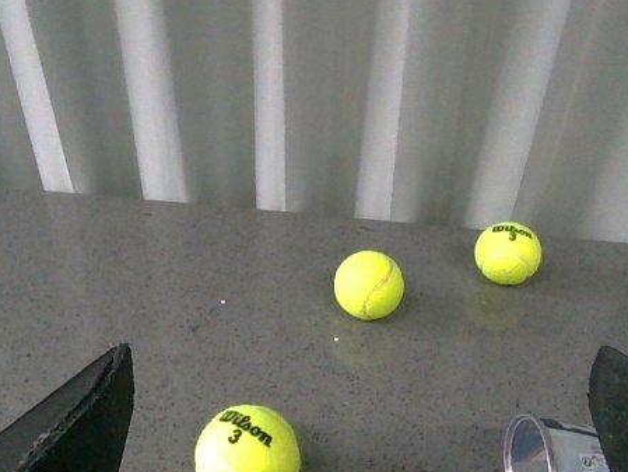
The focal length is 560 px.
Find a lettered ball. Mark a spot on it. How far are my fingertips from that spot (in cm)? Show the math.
Where the fingertips would meet: pixel (354, 370), depth: about 10.2 cm
Lettered ball: pixel (507, 250), depth: about 58.7 cm
Ahead = object depth - fingertip depth = 58.7 - 10.2 = 48.5 cm
Right of the fingertips: about 20.3 cm
Down from the fingertips: about -2.4 cm
Total distance = sqrt(ahead^2 + right^2 + down^2) = sqrt(48.5^2 + 20.3^2 + (-2.4)^2) = 52.6 cm
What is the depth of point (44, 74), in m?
0.662
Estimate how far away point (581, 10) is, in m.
0.574
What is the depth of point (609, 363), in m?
0.094
